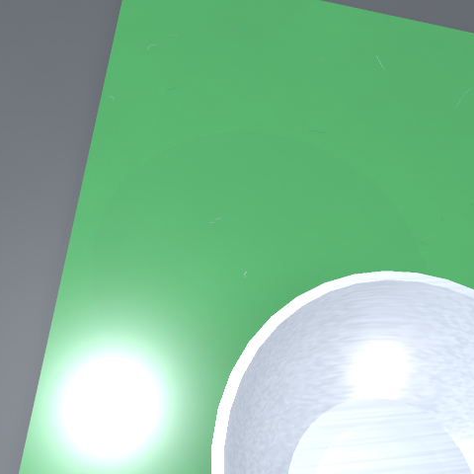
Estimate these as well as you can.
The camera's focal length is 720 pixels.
Which gripper-frame move puts the fingers right at pixel (89, 46), in inches?
3.0 in to the left, 1.3 in up, 7.3 in forward
How far in the gripper's pointing direction does pixel (434, 317) lie beyond the fingertips, in inches?
3.4 in
If you want to line up with pixel (434, 317), is it a left or a right move?
right
